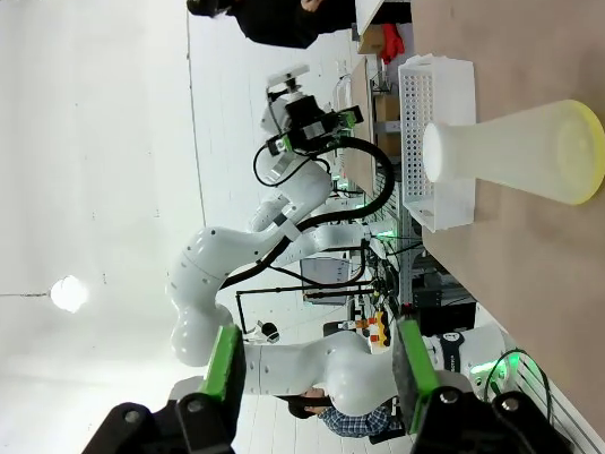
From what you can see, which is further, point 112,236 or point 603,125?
point 112,236

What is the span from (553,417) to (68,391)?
450.6 cm

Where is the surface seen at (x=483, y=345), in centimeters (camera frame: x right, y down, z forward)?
(38.8, 25.3, 79.9)

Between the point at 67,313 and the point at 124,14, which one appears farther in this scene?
the point at 67,313

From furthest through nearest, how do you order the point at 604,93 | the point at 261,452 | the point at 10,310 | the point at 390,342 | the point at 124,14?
the point at 10,310 > the point at 124,14 > the point at 261,452 > the point at 390,342 > the point at 604,93

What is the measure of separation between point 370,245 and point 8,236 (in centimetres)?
461.5

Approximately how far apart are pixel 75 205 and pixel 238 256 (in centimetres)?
440.0

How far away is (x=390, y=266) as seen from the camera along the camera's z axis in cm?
197.3

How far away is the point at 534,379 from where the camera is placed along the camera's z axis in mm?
664

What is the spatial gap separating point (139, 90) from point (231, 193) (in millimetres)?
1583

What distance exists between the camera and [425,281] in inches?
80.67

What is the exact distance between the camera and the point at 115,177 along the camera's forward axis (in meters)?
4.375

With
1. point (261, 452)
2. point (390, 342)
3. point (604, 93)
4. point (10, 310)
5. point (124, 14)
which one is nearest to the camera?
point (604, 93)

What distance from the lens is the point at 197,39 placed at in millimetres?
4123

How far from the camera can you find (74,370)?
3.986 meters

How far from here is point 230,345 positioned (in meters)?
0.129

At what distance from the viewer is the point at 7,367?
12.866 ft

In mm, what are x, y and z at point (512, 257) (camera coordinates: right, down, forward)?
(295, 42, 524)

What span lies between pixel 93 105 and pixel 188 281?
4253 mm

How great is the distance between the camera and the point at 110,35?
400.8 centimetres

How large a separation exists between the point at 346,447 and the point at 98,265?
3526 mm

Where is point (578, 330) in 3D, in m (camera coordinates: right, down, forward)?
(0.298, 0.110, 0.365)

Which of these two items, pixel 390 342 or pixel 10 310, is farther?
pixel 10 310
